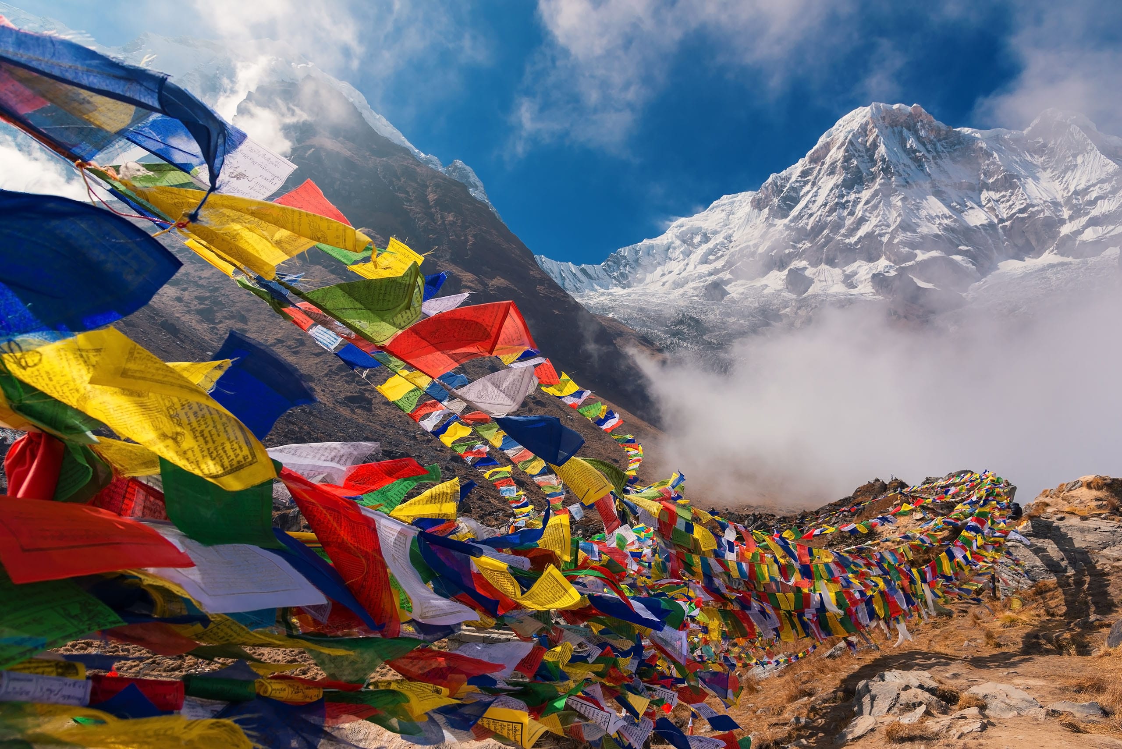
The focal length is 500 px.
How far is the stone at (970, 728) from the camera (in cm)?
431.6
